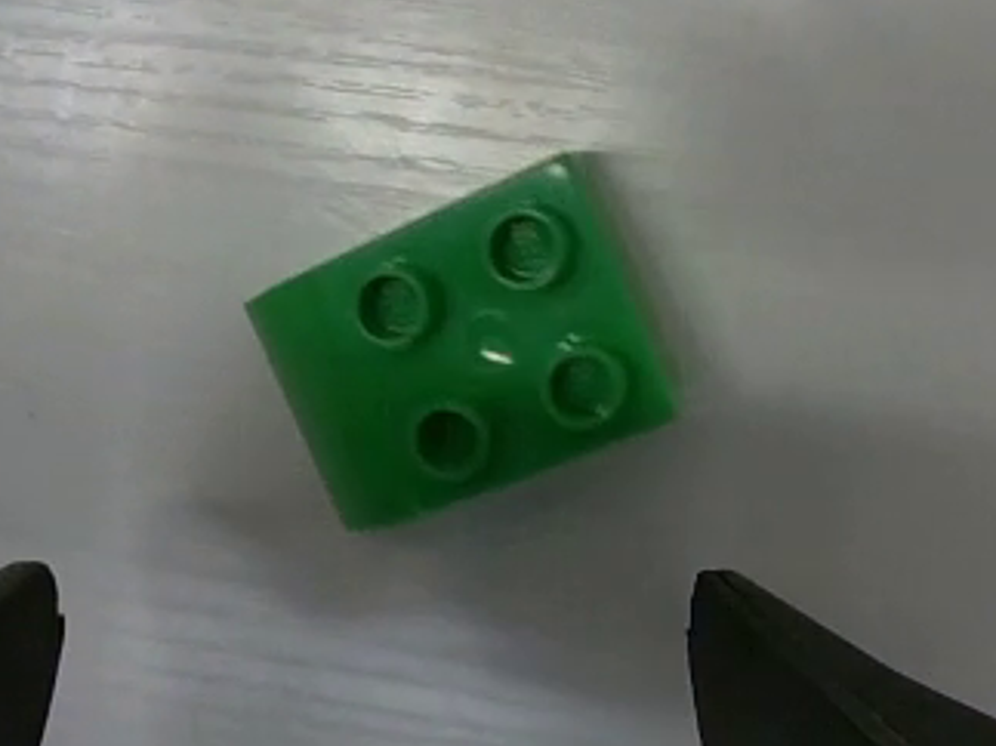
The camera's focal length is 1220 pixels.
**Looking at the picture, what's the actual width of the green lego?
(1) 4.9cm (2) 7.9cm (3) 3.1cm (4) 12.6cm**
(3) 3.1cm

**Say the depth of the green lego.
(1) 13.5cm (2) 6.7cm**
(1) 13.5cm

